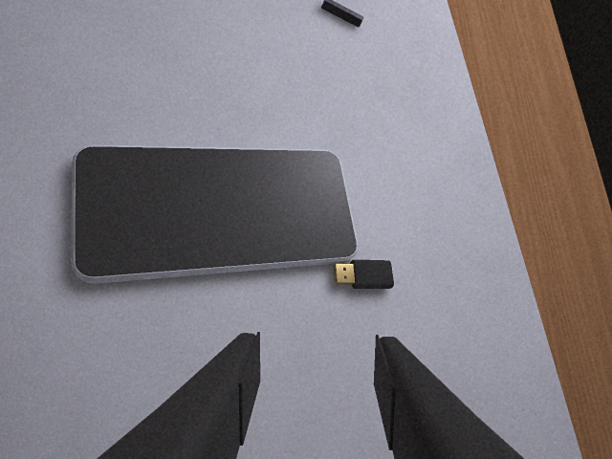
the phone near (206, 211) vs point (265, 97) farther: point (265, 97)
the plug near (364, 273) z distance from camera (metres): 0.256
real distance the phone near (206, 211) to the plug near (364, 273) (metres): 0.102
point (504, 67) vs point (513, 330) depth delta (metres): 0.099
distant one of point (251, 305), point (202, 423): point (251, 305)
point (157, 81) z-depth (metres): 0.265
